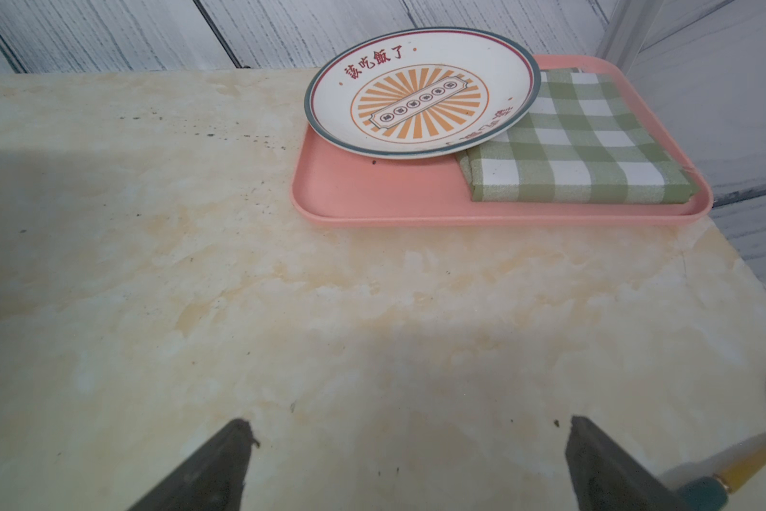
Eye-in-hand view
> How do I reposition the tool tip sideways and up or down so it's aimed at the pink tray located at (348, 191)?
Left 4.8 cm, up 1.0 cm.
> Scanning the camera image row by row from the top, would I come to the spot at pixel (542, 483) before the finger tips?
No.
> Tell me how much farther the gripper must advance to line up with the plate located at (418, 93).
25.1 cm.
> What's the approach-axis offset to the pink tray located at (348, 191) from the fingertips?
16.4 cm.
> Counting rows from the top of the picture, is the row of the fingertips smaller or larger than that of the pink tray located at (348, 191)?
Larger.
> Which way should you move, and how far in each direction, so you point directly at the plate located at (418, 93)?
Right 0.4 cm, up 6.7 cm.
